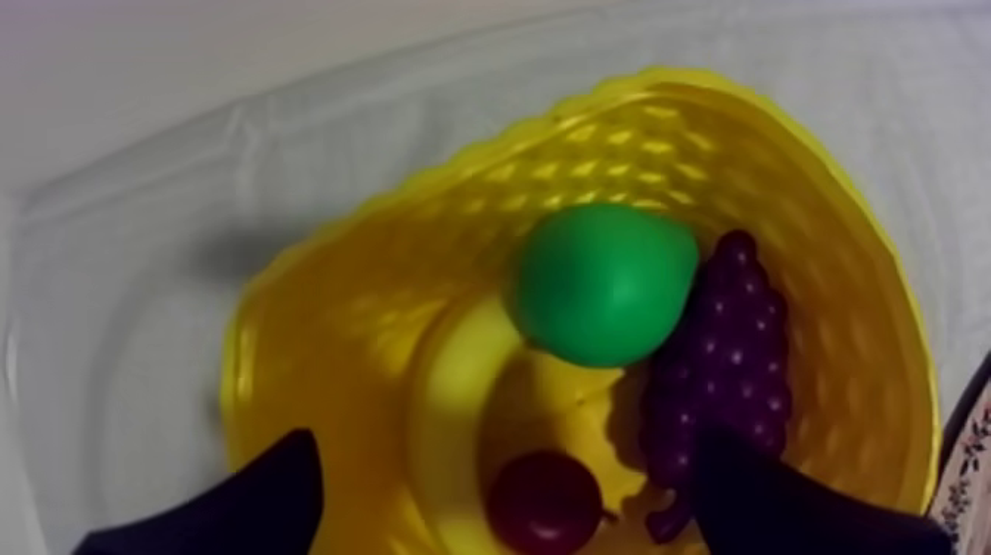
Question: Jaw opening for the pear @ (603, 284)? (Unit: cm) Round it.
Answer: 7 centimetres

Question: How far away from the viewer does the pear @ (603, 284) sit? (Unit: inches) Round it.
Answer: 8 inches

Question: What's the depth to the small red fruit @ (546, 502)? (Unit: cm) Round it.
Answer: 23 centimetres

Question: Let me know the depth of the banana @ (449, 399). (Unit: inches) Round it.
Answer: 10 inches

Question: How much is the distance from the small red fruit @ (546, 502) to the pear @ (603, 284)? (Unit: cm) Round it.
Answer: 10 centimetres

